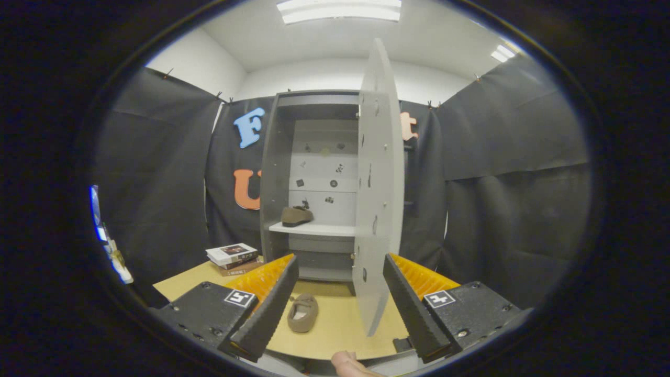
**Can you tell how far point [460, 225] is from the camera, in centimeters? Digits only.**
95.9

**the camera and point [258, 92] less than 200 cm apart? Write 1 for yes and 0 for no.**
1

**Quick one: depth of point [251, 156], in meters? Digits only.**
1.057

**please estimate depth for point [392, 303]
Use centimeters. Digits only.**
51.5

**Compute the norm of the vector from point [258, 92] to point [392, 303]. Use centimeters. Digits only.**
202.5

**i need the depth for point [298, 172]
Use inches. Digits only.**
34.1

